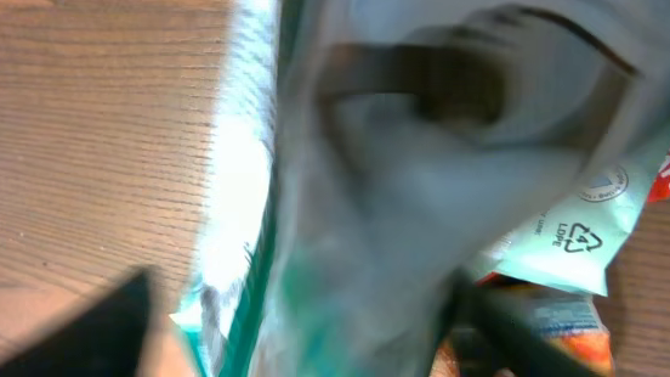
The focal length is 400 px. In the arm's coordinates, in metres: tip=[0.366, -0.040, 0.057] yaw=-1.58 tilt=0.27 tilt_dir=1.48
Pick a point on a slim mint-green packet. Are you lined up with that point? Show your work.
Slim mint-green packet: pixel (557, 251)
Spot straight below the gripper: (322, 224)
Gap right in the picture ~ 0.069 m
Gap up in the picture ~ -0.001 m
Picture right, in the arm's axes = (cos(yaw), sin(yaw)) = (cos(-1.58), sin(-1.58)) = (-0.009, -1.000)
Picture up, in the arm's axes = (-sin(yaw), cos(yaw)) = (1.000, -0.009)
Move = gap right * picture right + gap up * picture up = 0.069 * (-0.009, -1.000) + (-0.001) * (1.000, -0.009) = (-0.002, -0.069) m
New position = tip + move = (0.366, -0.040) + (-0.002, -0.069) = (0.364, -0.109) m
Distance to move = sqrt((-0.002)**2 + (-0.069)**2) = 0.069 m
Lined up (within 0.02 m)? 0.069 >= 0.02, so no
